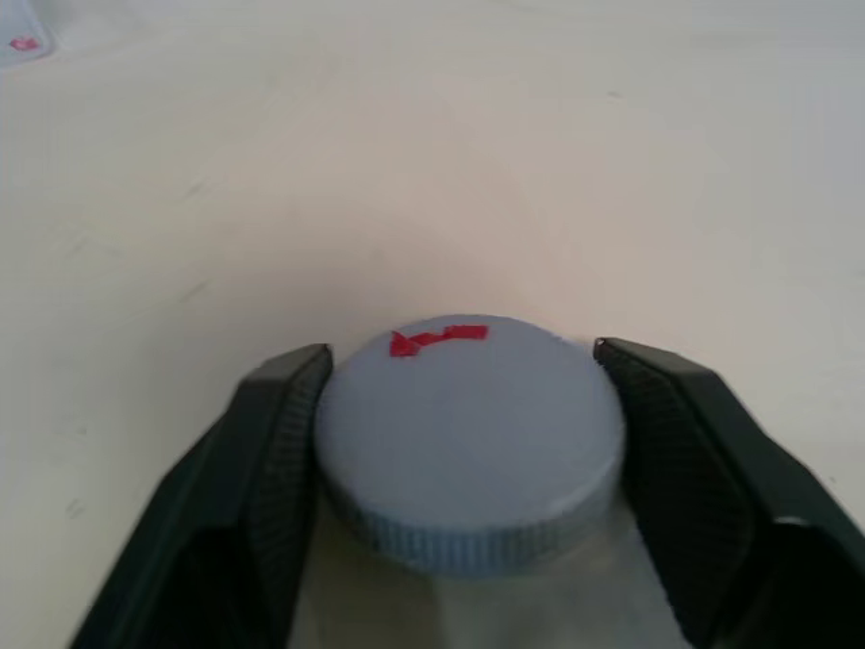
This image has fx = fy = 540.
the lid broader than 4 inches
nope
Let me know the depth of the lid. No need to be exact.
3 inches
